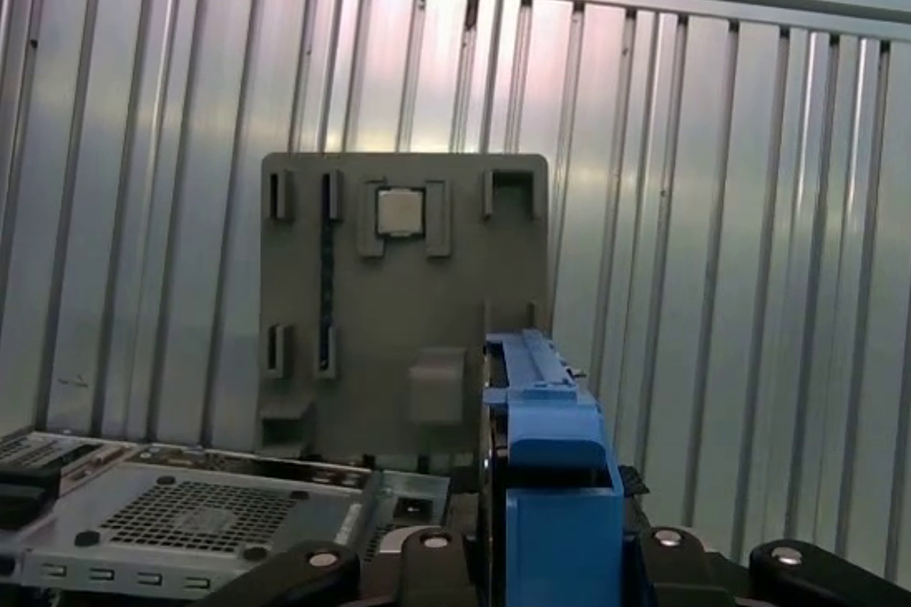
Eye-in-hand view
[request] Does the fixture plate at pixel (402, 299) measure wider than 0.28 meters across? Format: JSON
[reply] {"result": false}
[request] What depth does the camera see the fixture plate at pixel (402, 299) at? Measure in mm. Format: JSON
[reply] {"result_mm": 475}
